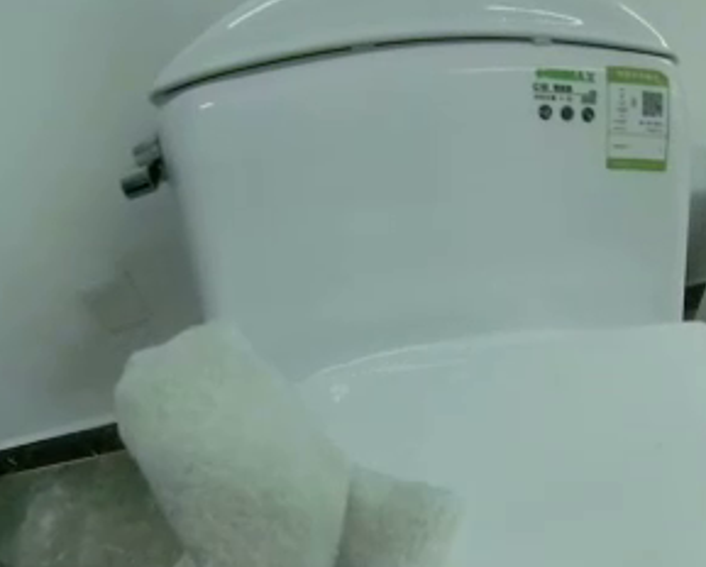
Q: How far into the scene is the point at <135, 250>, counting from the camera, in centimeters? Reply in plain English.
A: The distance from the camera to the point at <135, 250> is 51.5 centimeters.
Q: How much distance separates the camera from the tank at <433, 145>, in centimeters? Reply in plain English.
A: Along the camera's viewing axis, the tank at <433, 145> is 24.4 centimeters out.
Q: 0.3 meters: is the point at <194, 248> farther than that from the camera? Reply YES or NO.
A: NO
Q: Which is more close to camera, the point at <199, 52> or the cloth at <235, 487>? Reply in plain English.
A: Between the cloth at <235, 487> and the point at <199, 52>, the nearer to the camera turns out to be the cloth at <235, 487>.
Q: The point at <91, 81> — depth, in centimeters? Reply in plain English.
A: Seen from the camera, the point at <91, 81> lies at a depth of 41.3 centimeters.
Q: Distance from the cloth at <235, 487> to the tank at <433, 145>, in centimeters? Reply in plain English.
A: The actual distance between the tank at <433, 145> and the cloth at <235, 487> is close to 23.0 centimeters.
